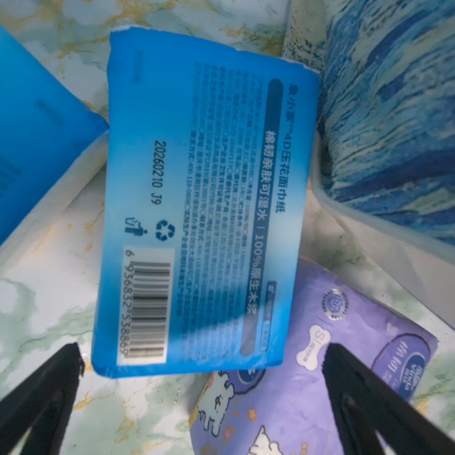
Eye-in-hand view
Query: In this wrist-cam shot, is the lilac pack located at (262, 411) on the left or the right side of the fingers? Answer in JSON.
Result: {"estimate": "right"}
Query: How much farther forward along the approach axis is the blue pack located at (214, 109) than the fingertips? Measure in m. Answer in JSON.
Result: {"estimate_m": 0.039}
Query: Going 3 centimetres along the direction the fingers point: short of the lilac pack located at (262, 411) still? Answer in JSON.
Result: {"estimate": false}
